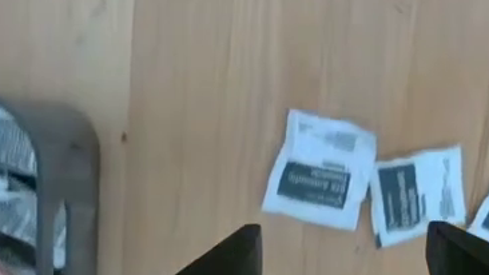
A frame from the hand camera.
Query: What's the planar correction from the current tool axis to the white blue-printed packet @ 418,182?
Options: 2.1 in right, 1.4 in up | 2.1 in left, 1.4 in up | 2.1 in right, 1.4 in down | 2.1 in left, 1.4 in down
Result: 2.1 in right, 1.4 in down
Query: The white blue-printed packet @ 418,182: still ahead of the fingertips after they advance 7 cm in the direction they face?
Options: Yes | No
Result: Yes
